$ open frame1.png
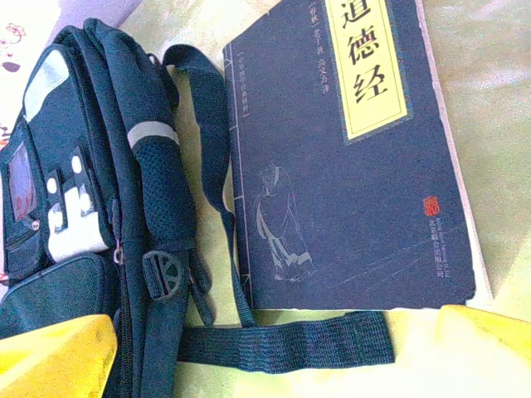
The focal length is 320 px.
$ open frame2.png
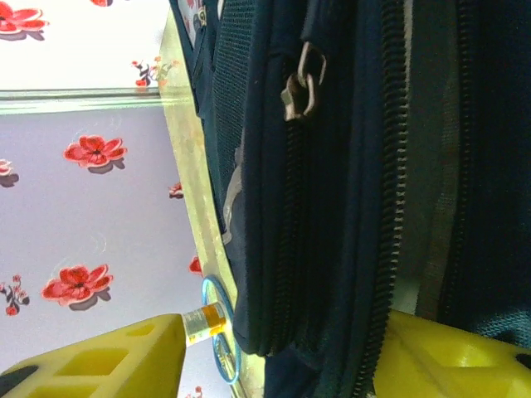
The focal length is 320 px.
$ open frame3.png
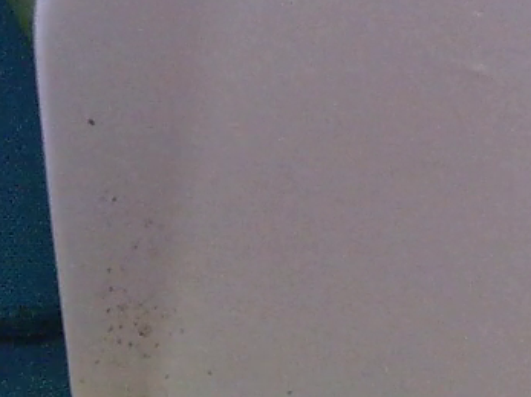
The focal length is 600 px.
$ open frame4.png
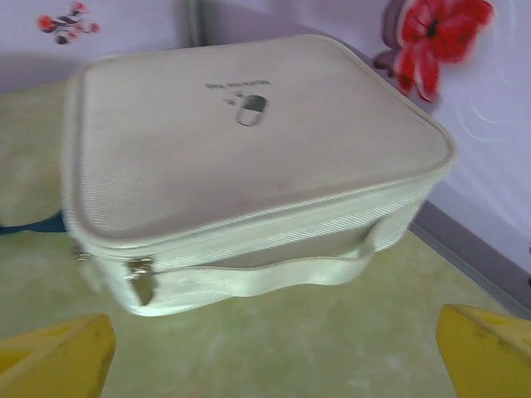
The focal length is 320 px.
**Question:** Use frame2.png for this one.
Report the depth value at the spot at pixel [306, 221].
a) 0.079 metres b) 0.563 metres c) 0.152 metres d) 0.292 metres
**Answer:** a

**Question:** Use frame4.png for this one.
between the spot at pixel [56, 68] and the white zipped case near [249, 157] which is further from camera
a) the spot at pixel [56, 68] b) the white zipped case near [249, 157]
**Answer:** a

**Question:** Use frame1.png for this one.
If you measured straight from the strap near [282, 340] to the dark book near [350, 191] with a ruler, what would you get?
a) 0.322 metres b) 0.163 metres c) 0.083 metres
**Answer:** c

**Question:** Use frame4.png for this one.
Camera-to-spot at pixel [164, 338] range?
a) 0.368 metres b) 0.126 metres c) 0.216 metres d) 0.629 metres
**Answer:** c

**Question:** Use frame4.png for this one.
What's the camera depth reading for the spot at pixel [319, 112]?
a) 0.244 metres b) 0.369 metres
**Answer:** a

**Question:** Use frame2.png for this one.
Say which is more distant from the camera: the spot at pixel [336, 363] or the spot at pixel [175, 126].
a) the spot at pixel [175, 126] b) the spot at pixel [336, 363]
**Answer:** a

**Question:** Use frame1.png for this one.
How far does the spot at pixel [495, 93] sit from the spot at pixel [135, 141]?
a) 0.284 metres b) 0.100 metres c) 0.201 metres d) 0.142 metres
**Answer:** c

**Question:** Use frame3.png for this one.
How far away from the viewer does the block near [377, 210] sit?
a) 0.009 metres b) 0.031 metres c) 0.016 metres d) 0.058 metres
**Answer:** d

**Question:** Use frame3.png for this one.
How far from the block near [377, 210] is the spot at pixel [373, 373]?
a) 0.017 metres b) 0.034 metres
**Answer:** a

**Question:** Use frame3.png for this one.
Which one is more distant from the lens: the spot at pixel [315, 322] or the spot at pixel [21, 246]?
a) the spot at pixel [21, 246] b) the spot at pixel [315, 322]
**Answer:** a

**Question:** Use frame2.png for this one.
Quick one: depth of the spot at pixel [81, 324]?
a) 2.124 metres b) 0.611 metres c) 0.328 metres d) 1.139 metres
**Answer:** b

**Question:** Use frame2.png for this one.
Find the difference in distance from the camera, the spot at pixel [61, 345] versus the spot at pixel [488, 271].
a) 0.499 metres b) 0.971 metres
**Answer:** a

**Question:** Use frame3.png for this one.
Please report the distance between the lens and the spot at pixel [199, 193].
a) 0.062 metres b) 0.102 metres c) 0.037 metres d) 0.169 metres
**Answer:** a

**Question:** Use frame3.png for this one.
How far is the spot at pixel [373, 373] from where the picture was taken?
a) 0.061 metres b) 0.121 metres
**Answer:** a

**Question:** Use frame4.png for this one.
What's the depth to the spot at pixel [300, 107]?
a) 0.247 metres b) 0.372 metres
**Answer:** a

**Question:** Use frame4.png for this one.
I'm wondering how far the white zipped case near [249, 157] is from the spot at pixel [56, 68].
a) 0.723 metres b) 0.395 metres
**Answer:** b

